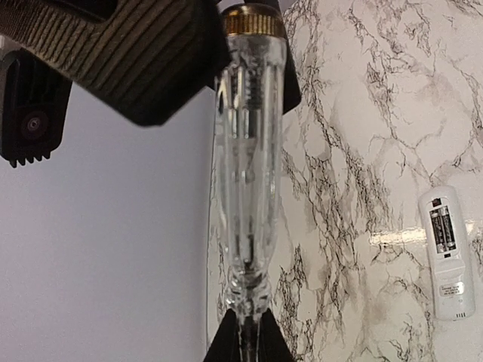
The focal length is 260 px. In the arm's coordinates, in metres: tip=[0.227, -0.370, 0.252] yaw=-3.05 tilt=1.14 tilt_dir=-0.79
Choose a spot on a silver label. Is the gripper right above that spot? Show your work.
Silver label: at (456, 288)
Going straight down, the gripper lands at: (426, 275)
Error right in the image: about 0.039 m
Error up in the image: about -0.018 m
Image right, in the arm's axes = (cos(yaw), sin(yaw)) = (cos(-3.05), sin(-3.05)) = (-0.996, -0.091)
Image up, in the arm's axes = (-sin(yaw), cos(yaw)) = (0.091, -0.996)
Move = error right * image right + error up * image up = 0.039 * (-0.996, -0.091) + (-0.018) * (0.091, -0.996) = (-0.040, 0.014) m
New position = tip + move = (0.227, -0.370) + (-0.040, 0.014) = (0.187, -0.356) m
Length of the move = sqrt((-0.040)^2 + 0.014^2) = 0.042 m
Lined up (within 0.02 m)? 0.042 >= 0.02, so no
